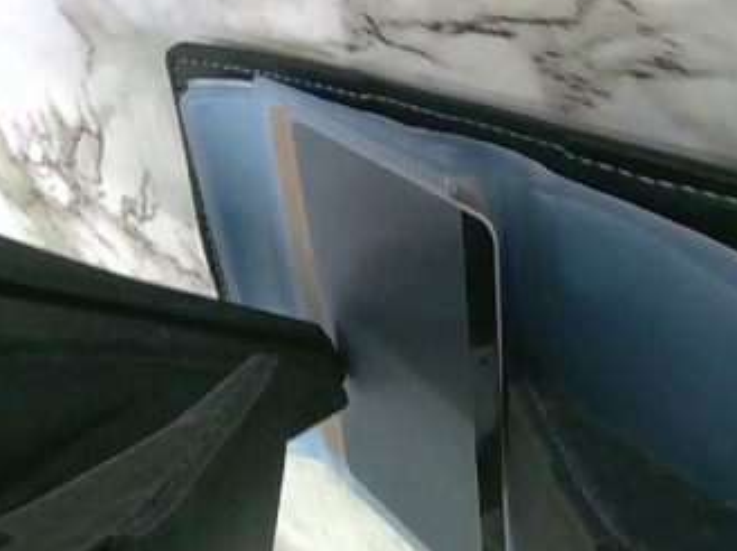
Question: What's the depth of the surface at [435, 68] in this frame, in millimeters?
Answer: 138 millimeters

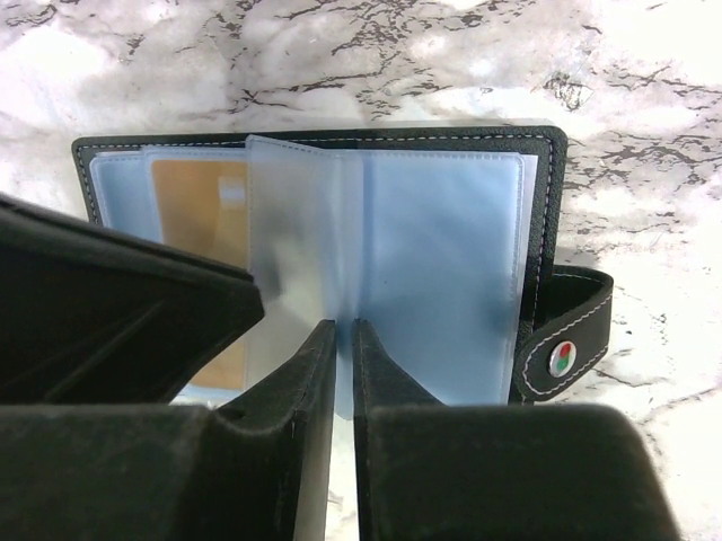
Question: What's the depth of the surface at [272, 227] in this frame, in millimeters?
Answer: 140 millimeters

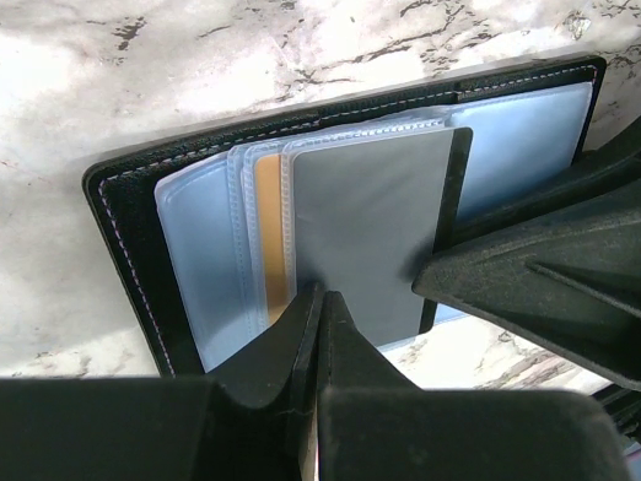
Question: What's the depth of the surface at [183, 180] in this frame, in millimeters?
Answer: 116 millimeters

